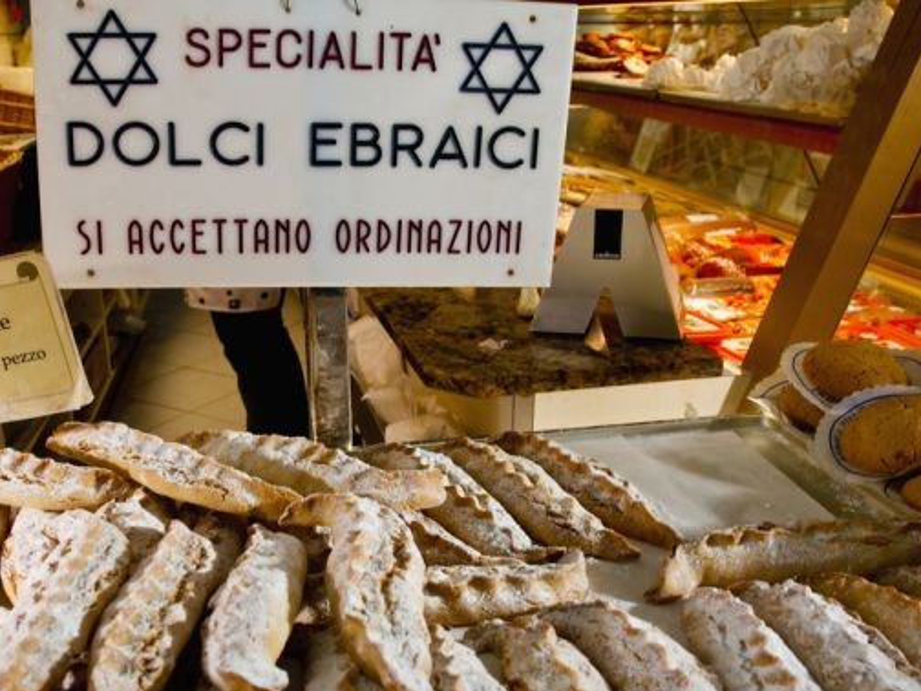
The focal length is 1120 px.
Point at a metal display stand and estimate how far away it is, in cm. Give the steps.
Location: (328, 366)
Opposite edges: (324, 289), (333, 446)
Size in pixels = √((333 - 324)² + (446 - 289)²) = 157 px
Actual size ≈ 8.9 cm
Depth = focal length · actual size / size in pixels = 1120 · 8.9 / 157 = 63.5 cm
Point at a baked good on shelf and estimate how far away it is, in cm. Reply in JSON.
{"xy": [790, 551], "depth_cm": 58.7}
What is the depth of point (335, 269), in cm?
60.5
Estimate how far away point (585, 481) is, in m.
0.633
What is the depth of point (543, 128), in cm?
58.8
